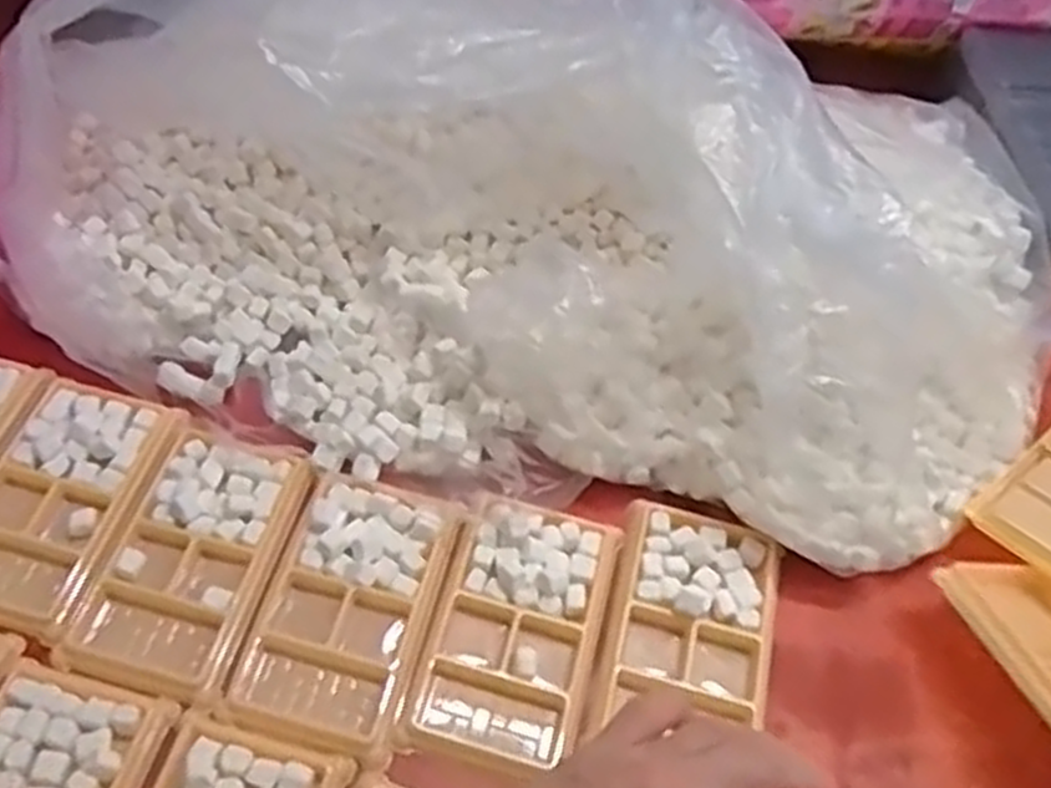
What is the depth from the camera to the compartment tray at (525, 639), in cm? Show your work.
Edge pixels: (551, 510), (477, 764)
True span parallel to the image plane ≈ 12.7 cm
Apparent span = √((551 − 477)² + (764 − 510)²) = 265 px
Focal length ≈ 1000 px
Distance from the camera = focal length × true span / apparent span = 1000 × 12.7 / 265 = 47.9 cm
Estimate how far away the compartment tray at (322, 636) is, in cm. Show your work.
Edge pixels: (390, 487), (299, 742)
True span parallel to the image plane ≈ 13.2 cm
Apparent span = √((390 − 299)² + (742 − 487)²) = 271 px
Distance from the camera = focal length × true span / apparent span = 1000 × 13.2 / 271 = 48.7 cm
